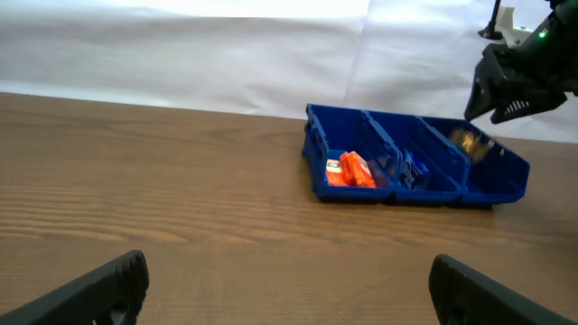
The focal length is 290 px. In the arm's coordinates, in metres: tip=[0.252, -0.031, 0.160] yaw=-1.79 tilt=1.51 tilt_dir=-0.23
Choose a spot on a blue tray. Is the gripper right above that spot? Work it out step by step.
Blue tray: pixel (376, 134)
Spot straight below the gripper: below the image
Error right in the image ≈ 0.128 m
Error up in the image ≈ 0.328 m
Image right, in the arm's axes = (cos(yaw), sin(yaw)) = (cos(-1.79), sin(-1.79)) = (-0.217, -0.976)
Image up, in the arm's axes = (-sin(yaw), cos(yaw)) = (0.976, -0.217)
Move = error right * image right + error up * image up = 0.128 * (-0.217, -0.976) + 0.328 * (0.976, -0.217) = (0.292, -0.196) m
New position = tip + move = (0.252, -0.031) + (0.292, -0.196) = (0.544, -0.227) m
Distance to move = sqrt(0.292^2 + (-0.196)^2) = 0.352 m
Lined up (within 0.02 m)? 0.352 >= 0.02, so no
